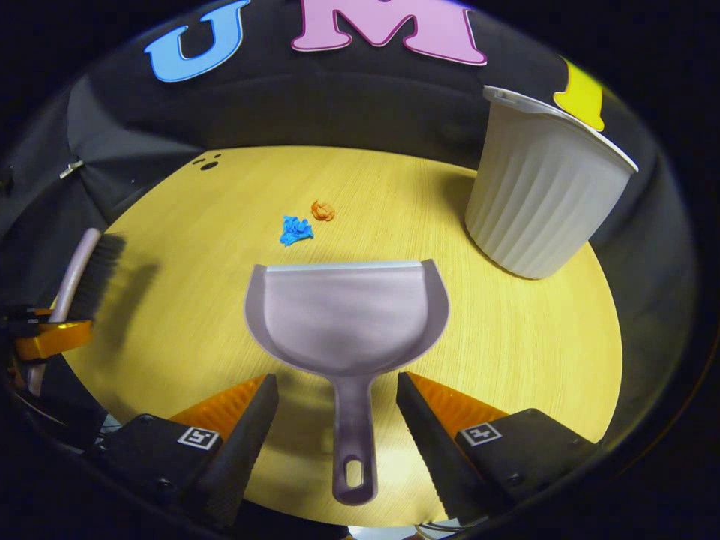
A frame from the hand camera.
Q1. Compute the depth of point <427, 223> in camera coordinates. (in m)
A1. 0.359 m

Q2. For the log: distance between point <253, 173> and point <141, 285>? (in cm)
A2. 35.2 cm

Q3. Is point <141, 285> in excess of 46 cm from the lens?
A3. no

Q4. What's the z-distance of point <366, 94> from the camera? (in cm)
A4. 38.4 cm

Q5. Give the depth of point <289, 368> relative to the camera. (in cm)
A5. 21.0 cm

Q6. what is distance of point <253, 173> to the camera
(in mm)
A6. 455 mm

